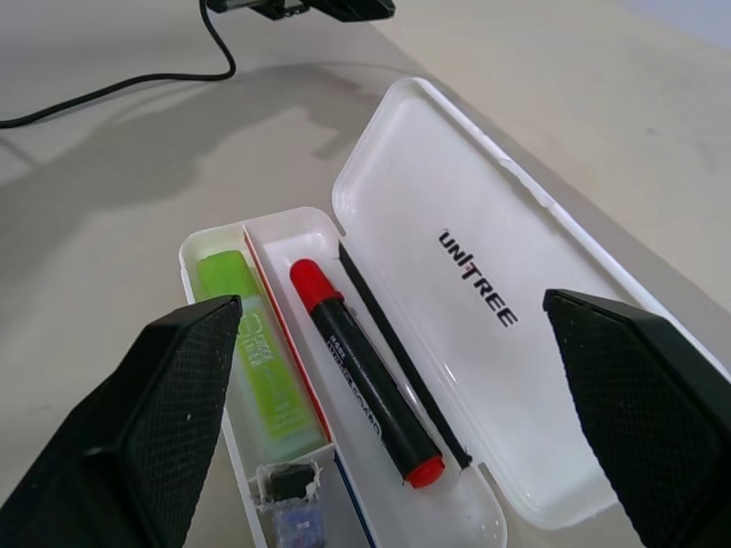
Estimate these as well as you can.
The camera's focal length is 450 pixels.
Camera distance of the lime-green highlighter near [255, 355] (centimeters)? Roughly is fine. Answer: 20 cm
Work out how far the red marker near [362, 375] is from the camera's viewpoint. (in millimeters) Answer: 202 mm
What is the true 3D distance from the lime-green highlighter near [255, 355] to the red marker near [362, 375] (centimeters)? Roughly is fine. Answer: 5 cm
